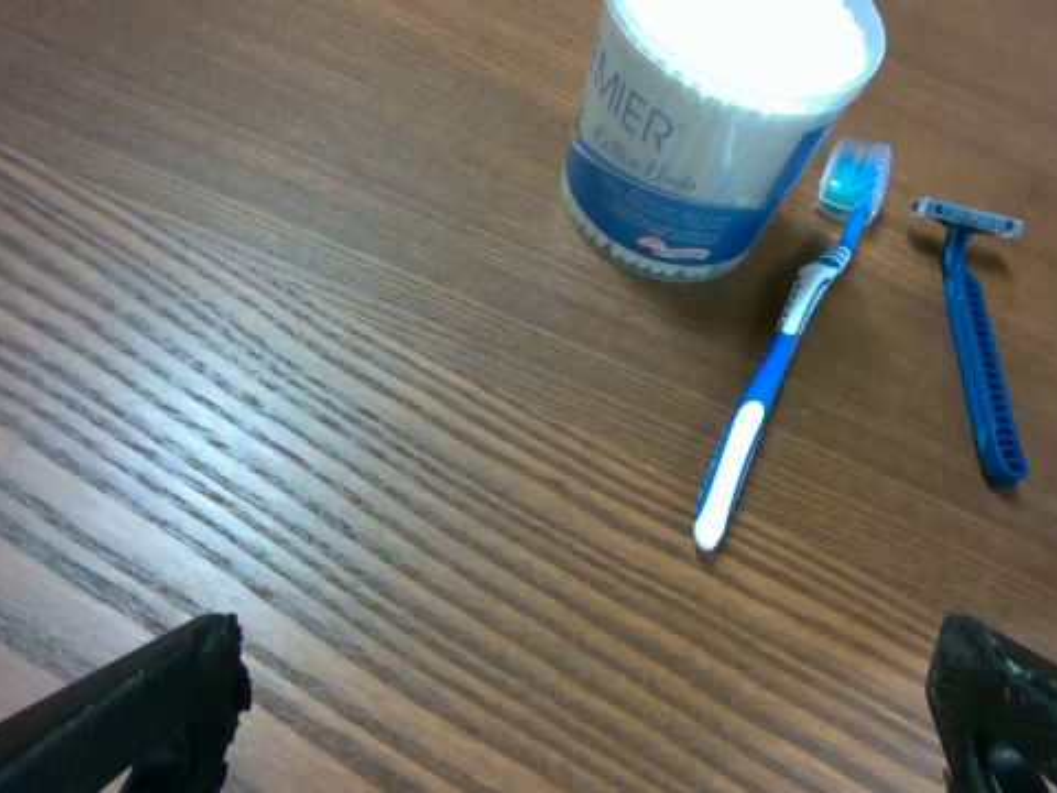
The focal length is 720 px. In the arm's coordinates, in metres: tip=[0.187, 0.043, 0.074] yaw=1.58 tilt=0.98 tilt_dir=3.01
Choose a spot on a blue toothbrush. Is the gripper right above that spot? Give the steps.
Blue toothbrush: at (778, 375)
Going straight down, the gripper lands at: (505, 713)
Gap right in the image ≈ 0.079 m
Gap up in the image ≈ 0.100 m
Image right, in the arm's axes = (cos(yaw), sin(yaw)) = (cos(1.58), sin(1.58)) = (-0.009, 1.000)
Image up, in the arm's axes = (-sin(yaw), cos(yaw)) = (-1.000, -0.009)
Move = gap right · image right + gap up · image up = 0.079 · (-0.009, 1.000) + 0.100 · (-1.000, -0.009) = (-0.101, 0.078) m
Target = tip + move = (0.187, 0.043) + (-0.101, 0.078) = (0.086, 0.121) m
Distance to move = √((-0.101)² + 0.078²) = 0.128 m
Lined up (within 0.02 m)? 0.128 ≥ 0.02, so no
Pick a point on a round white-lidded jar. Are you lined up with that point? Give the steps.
Round white-lidded jar: at (714, 122)
Going straight down, the gripper lands at: (505, 713)
Gap right in the image ≈ 0.038 m
Gap up in the image ≈ 0.140 m
Image right, in the arm's axes = (cos(yaw), sin(yaw)) = (cos(1.58), sin(1.58)) = (-0.009, 1.000)
Image up, in the arm's axes = (-sin(yaw), cos(yaw)) = (-1.000, -0.009)
Move = gap right · image right + gap up · image up = 0.038 · (-0.009, 1.000) + 0.140 · (-1.000, -0.009) = (-0.140, 0.037) m
Target = tip + move = (0.187, 0.043) + (-0.140, 0.037) = (0.047, 0.080) m
Distance to move = √((-0.140)² + 0.037²) = 0.145 m
Lined up (within 0.02 m)? 0.145 ≥ 0.02, so no
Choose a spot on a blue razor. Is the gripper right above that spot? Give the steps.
Blue razor: at (976, 353)
Going straight down, the gripper lands at: (505, 713)
Gap right in the image ≈ 0.157 m
Gap up in the image ≈ 0.121 m
Image right, in the arm's axes = (cos(yaw), sin(yaw)) = (cos(1.58), sin(1.58)) = (-0.009, 1.000)
Image up, in the arm's axes = (-sin(yaw), cos(yaw)) = (-1.000, -0.009)
Move = gap right · image right + gap up · image up = 0.157 · (-0.009, 1.000) + 0.121 · (-1.000, -0.009) = (-0.122, 0.156) m
Target = tip + move = (0.187, 0.043) + (-0.122, 0.156) = (0.065, 0.199) m
Distance to move = √((-0.122)² + 0.156²) = 0.198 m
Lined up (within 0.02 m)? 0.198 ≥ 0.02, so no
